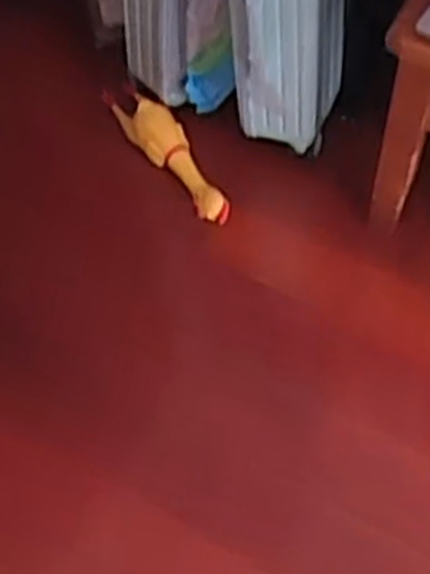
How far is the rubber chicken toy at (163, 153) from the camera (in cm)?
162.8
